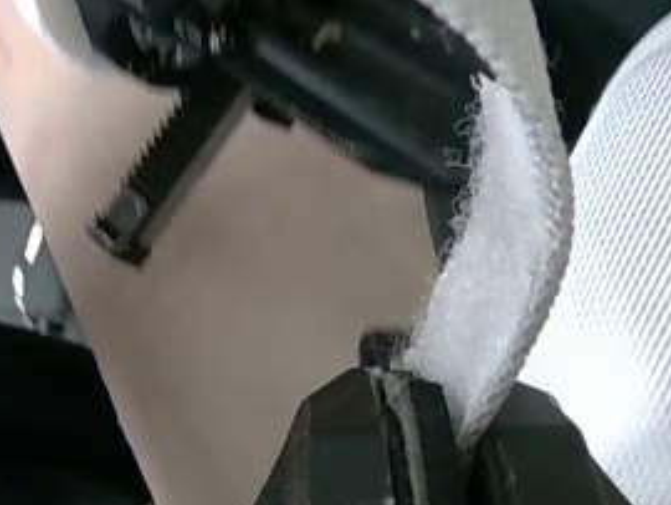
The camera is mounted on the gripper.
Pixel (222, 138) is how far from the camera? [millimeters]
around 195 mm
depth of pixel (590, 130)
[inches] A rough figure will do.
around 6 in
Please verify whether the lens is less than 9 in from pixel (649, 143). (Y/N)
Y
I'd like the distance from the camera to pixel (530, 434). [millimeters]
around 72 mm
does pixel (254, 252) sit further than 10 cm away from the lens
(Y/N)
Y
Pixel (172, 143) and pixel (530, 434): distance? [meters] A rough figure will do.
around 0.14 m
